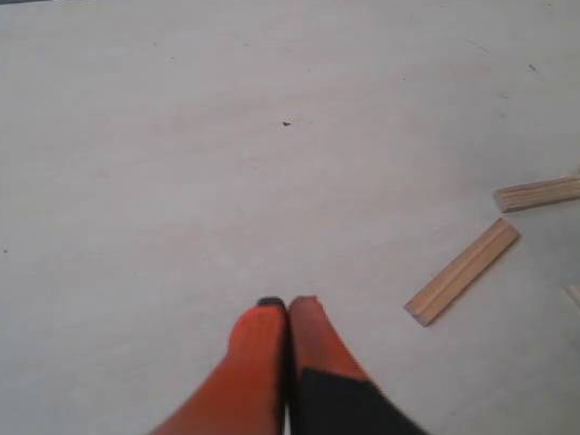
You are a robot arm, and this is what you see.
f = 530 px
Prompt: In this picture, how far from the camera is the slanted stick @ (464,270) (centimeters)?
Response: Approx. 37 centimetres

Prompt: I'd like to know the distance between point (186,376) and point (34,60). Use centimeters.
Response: Approx. 31 centimetres

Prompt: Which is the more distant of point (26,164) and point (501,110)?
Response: Point (501,110)

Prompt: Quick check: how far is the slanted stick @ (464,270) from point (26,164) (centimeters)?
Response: Approx. 32 centimetres

